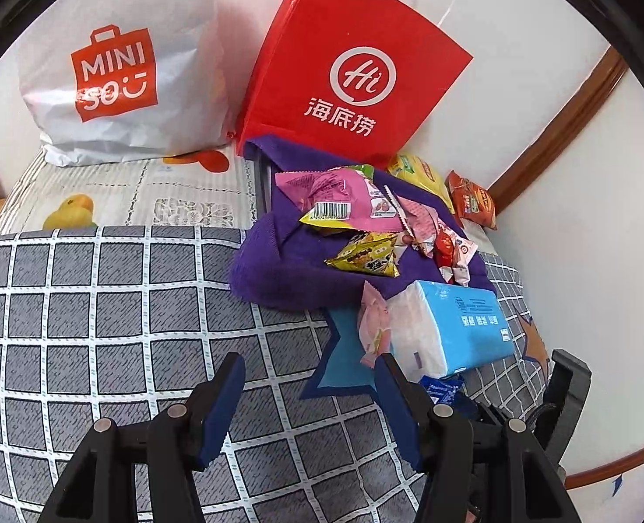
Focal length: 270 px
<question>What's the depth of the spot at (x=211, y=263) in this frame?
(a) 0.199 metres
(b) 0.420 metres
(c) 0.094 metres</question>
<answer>a</answer>
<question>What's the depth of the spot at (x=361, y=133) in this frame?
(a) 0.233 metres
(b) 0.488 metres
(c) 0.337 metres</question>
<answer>c</answer>
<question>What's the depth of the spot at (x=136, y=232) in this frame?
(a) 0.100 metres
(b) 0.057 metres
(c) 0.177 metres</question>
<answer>c</answer>
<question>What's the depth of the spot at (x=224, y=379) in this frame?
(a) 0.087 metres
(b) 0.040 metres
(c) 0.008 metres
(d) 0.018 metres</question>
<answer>a</answer>
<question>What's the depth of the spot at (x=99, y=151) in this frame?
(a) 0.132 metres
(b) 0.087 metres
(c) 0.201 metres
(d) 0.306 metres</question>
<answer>c</answer>
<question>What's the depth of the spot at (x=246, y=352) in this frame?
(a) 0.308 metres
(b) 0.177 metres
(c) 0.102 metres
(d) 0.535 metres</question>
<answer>b</answer>
